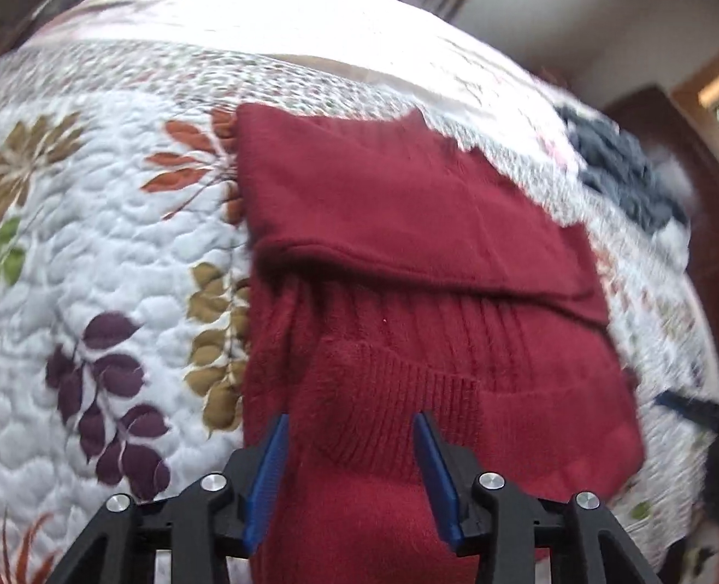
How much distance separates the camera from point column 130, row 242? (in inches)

6.3 in

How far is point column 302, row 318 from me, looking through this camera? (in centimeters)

18.3 cm

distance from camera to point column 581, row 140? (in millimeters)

804 mm

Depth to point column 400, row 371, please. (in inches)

7.8 in

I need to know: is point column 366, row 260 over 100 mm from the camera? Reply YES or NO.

YES

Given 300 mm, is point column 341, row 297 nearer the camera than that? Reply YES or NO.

YES

